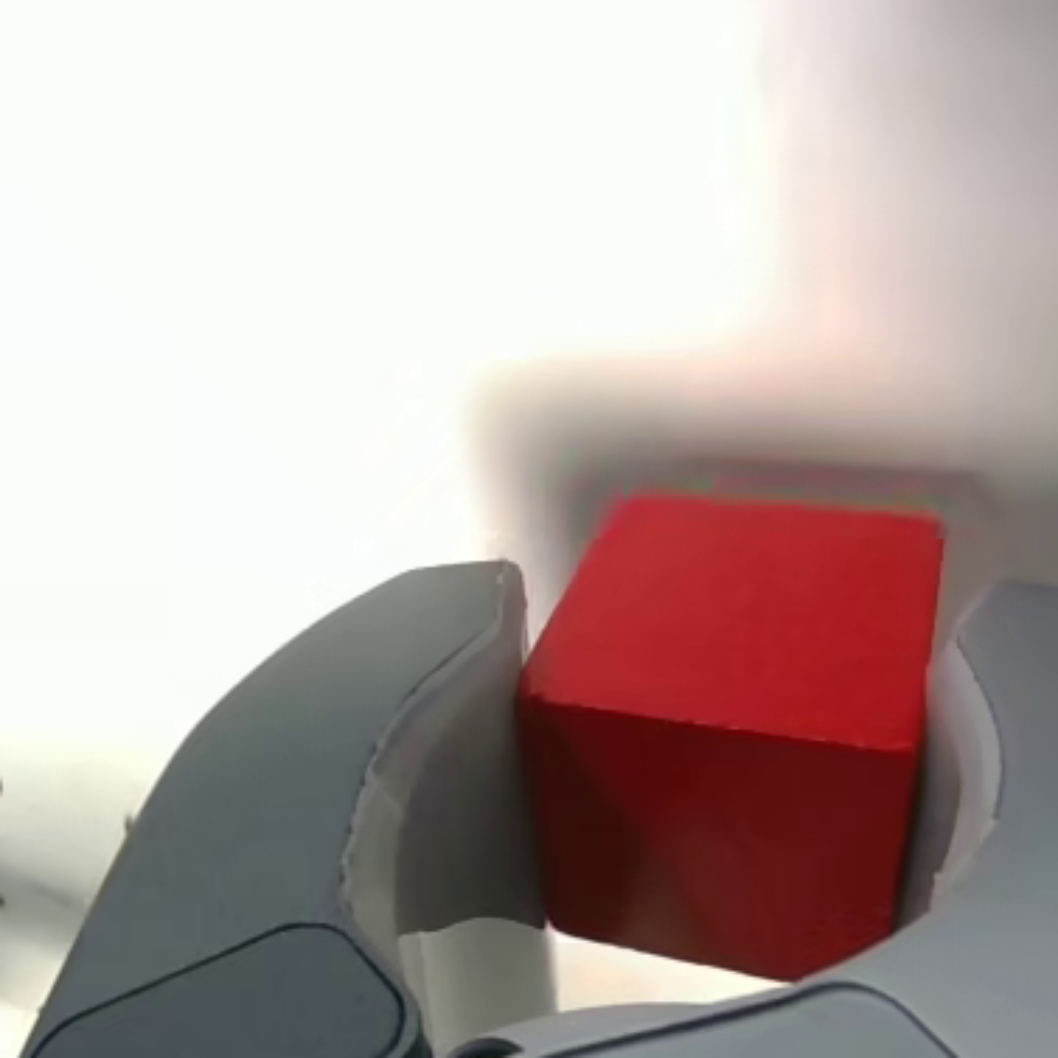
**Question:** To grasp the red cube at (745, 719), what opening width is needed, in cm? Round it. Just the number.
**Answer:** 4

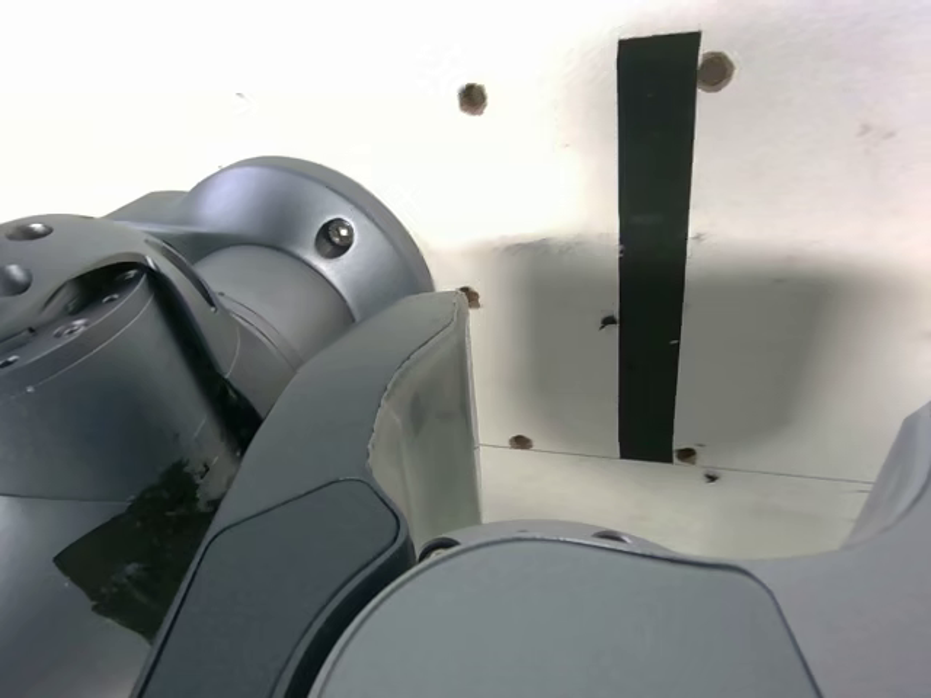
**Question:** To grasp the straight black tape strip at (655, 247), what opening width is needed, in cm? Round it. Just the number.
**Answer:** 2

